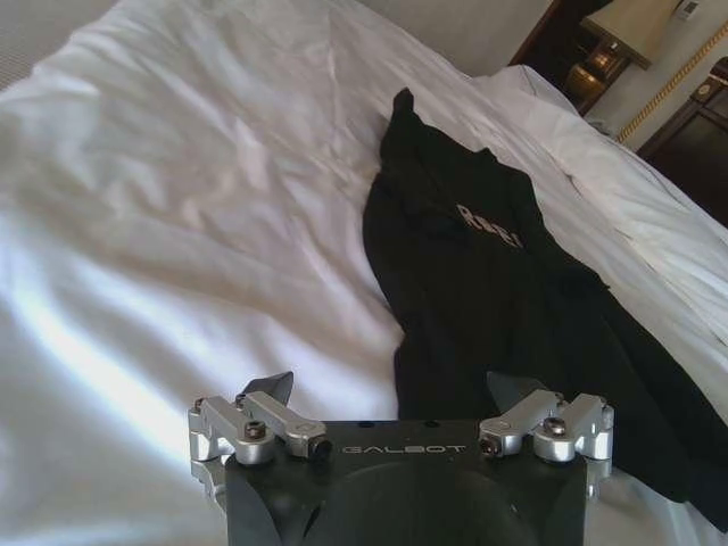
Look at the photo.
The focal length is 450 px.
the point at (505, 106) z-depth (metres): 1.518
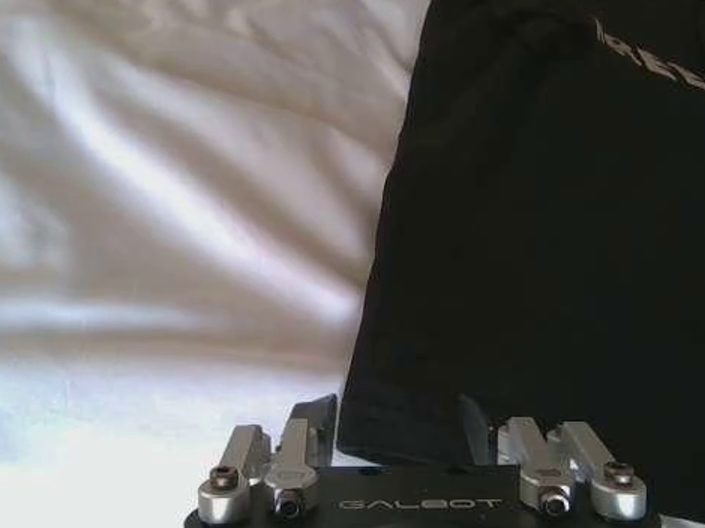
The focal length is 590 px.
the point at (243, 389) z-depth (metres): 0.233
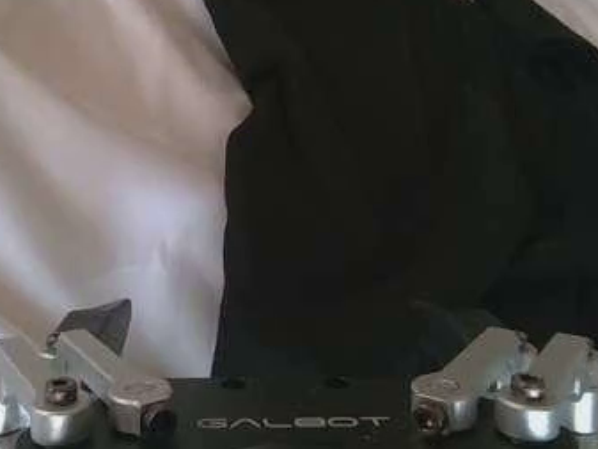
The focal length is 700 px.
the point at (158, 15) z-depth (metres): 0.319
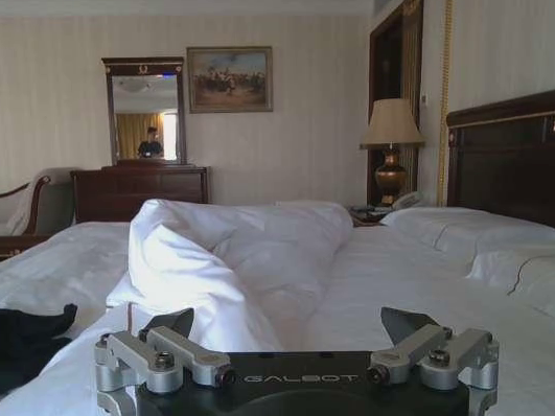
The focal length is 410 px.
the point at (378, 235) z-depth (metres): 1.996
